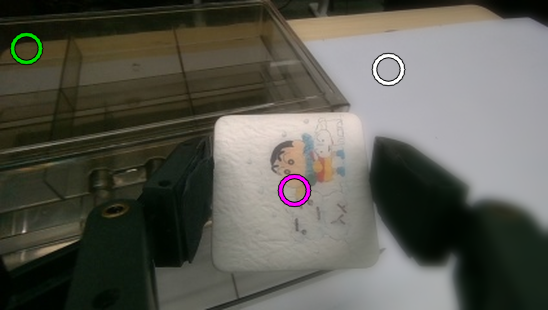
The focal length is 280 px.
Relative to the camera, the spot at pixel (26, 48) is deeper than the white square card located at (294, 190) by 0.096 m.
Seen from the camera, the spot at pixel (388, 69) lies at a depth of 0.349 m.
